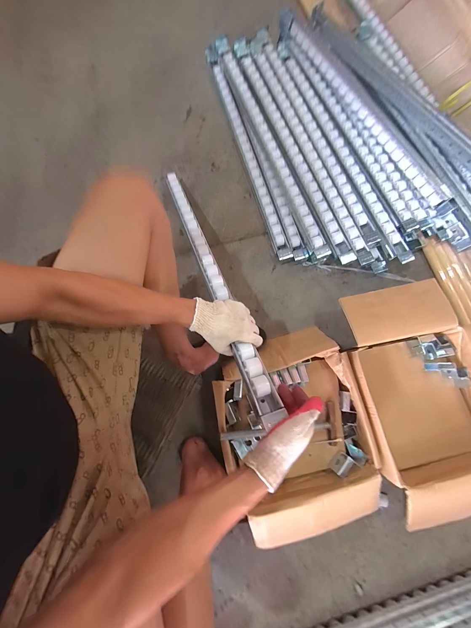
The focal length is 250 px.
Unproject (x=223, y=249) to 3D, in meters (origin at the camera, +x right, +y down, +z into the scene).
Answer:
(-0.039, -0.209, 0.803)

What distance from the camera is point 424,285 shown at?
2.191 feet

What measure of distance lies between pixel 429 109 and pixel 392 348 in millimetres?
788

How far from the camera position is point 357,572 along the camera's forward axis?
611 mm

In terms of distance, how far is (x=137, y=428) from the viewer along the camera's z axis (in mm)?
492

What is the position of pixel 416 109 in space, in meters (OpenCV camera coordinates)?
(0.589, -0.667, 0.804)

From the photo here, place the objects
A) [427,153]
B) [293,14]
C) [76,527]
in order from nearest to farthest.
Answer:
[76,527]
[427,153]
[293,14]

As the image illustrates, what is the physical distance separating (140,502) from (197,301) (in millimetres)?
358

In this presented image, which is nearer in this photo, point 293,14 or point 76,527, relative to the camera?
point 76,527

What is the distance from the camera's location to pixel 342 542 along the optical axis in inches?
24.54

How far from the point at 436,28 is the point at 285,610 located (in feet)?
7.188

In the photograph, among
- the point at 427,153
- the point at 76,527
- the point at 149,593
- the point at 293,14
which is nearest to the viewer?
the point at 149,593

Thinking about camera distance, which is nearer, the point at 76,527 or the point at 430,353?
the point at 76,527

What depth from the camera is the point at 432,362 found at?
2.208ft

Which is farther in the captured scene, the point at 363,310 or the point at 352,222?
the point at 352,222

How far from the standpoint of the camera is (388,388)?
679 millimetres

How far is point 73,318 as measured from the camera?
0.360 meters

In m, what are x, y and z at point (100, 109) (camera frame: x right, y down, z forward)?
(-0.558, -0.843, 1.019)

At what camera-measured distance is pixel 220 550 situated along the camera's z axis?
624 millimetres

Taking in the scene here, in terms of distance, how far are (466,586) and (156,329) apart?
3.130 feet

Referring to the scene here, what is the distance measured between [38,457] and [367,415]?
65.6 centimetres

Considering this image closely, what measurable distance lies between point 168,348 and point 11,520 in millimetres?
352

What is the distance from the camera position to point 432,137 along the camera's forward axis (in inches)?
31.30
